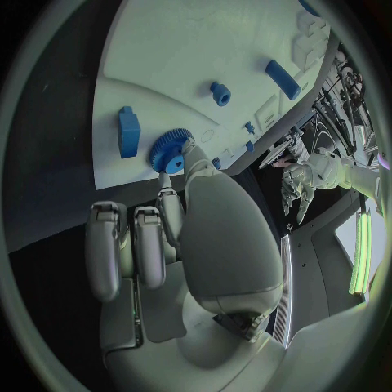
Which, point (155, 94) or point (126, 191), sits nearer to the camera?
point (155, 94)

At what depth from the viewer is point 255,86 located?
0.318ft

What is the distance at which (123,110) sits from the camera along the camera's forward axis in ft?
0.20

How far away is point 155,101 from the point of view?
0.235ft

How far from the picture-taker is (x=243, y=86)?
0.09 m

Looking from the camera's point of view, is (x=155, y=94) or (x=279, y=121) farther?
(x=279, y=121)

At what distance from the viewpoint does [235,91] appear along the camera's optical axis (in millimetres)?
90

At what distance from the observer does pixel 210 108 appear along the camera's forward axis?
0.10 m

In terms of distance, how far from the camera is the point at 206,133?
0.487ft

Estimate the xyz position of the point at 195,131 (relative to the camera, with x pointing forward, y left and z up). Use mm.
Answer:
(133, -3, 66)

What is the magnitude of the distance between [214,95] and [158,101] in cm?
4.4

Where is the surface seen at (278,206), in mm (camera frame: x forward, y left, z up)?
(2095, -1971, -203)

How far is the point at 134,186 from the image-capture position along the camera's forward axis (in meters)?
0.17

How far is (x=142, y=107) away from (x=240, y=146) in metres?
0.26

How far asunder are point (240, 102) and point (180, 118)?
0.08 metres

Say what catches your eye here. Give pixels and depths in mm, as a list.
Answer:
- blue block [127,130]: 54 mm
- gear [169,151]: 121 mm

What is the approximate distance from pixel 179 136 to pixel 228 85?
6.6cm

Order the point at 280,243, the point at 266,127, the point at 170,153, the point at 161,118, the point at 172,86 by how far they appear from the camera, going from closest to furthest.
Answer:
the point at 172,86 → the point at 161,118 → the point at 170,153 → the point at 266,127 → the point at 280,243
